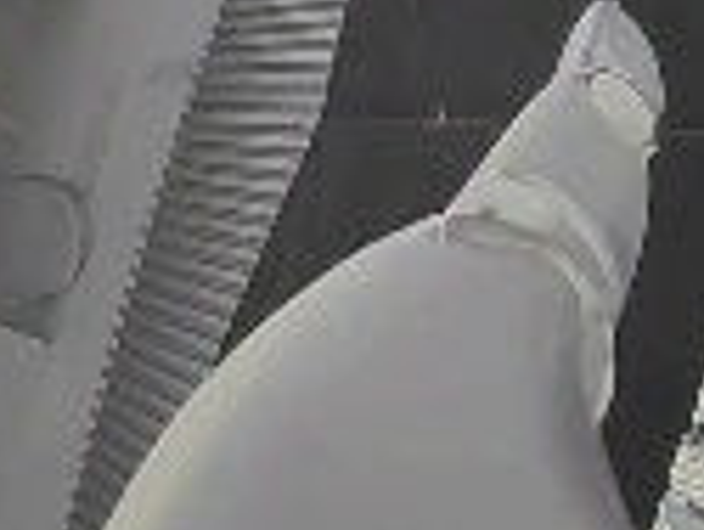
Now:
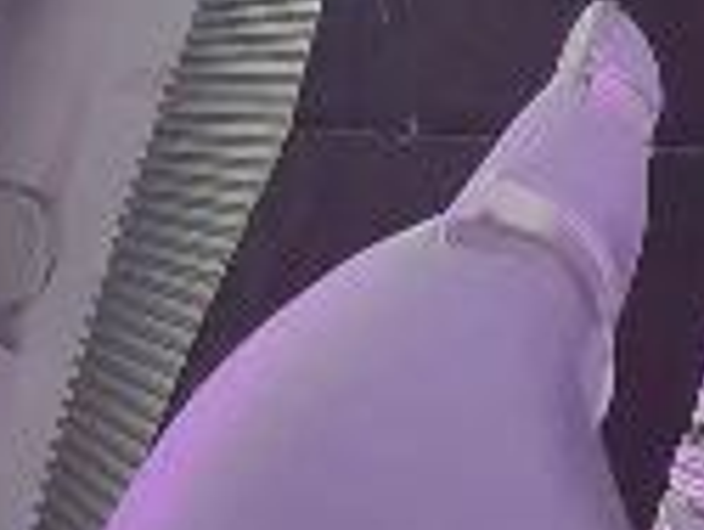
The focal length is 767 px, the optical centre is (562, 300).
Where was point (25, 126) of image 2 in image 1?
[54, 119]
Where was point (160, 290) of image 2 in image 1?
[192, 278]
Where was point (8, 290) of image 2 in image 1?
[40, 282]
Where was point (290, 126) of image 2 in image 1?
[318, 116]
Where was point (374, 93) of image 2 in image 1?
[404, 80]
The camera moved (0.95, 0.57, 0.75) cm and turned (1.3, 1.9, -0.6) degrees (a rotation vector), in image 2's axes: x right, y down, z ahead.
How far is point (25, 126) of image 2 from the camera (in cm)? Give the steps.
In image 1: (54, 119)
Lens distortion: too large to triangulate
Depth ≈ 170.5 cm
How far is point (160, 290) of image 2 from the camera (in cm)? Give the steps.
In image 1: (192, 278)
Lens distortion: too large to triangulate
Depth ≈ 136.5 cm
